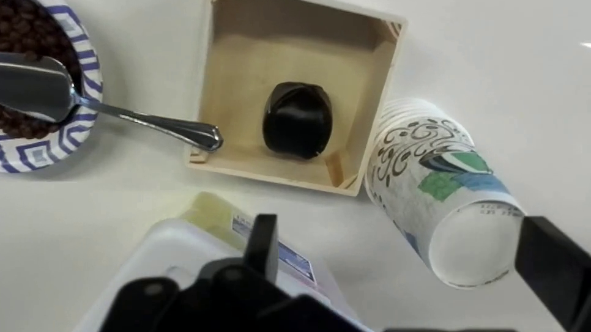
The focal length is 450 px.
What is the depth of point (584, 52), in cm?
37.8
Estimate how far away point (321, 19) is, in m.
0.348
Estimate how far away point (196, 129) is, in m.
0.303
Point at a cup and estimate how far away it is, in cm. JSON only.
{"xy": [443, 197], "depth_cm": 24.6}
